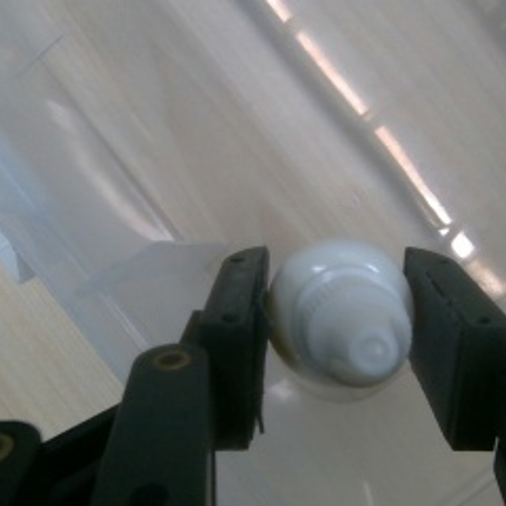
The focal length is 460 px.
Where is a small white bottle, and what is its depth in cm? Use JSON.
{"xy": [340, 306], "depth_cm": 8.1}
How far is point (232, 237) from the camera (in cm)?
20.6
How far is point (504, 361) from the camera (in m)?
0.07
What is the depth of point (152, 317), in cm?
20.9
